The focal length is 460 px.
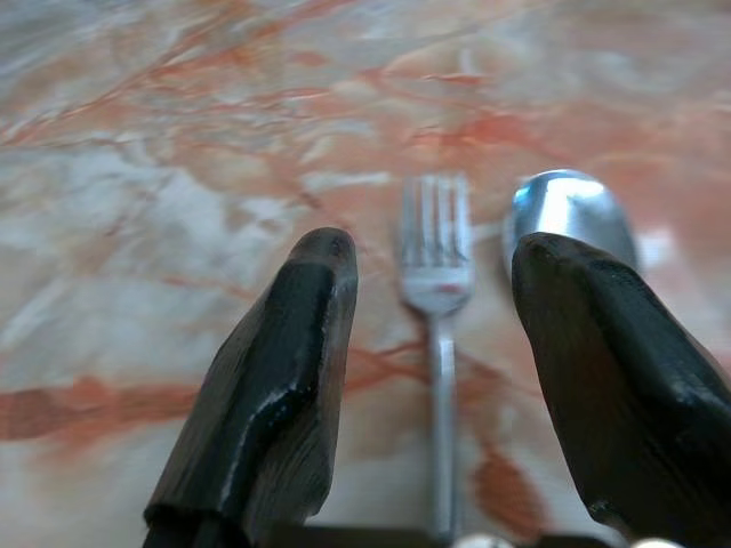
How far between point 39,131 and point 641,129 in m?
0.285

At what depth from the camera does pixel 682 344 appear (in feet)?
0.197

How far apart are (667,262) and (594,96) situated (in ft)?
0.333

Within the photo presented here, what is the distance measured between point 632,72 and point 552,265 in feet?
0.621

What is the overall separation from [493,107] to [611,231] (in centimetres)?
9.9

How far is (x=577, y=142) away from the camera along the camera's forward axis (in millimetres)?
188

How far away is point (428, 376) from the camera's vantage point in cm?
12.5

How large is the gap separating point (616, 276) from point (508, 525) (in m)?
0.061

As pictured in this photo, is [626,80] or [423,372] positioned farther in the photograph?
[626,80]

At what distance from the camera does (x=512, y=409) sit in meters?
0.115

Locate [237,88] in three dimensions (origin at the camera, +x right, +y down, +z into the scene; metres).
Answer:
(-0.068, -0.097, 0.247)

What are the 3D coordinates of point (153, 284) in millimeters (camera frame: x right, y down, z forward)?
(-73, 5, 159)

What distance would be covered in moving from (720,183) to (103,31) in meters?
0.369

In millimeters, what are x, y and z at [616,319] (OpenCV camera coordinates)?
(35, 7, 64)

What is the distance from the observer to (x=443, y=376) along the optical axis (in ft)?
0.406

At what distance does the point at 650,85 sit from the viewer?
0.210 metres

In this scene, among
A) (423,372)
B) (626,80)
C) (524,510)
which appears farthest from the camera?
(626,80)

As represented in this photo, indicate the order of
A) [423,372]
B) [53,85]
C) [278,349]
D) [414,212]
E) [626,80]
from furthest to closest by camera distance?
[53,85]
[626,80]
[414,212]
[423,372]
[278,349]

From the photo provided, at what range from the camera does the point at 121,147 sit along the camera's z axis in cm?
22.0

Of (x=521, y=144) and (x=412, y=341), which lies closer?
(x=412, y=341)

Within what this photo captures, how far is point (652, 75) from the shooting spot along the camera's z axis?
214mm

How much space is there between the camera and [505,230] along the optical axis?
0.157 m

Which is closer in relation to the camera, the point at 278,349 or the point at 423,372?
the point at 278,349
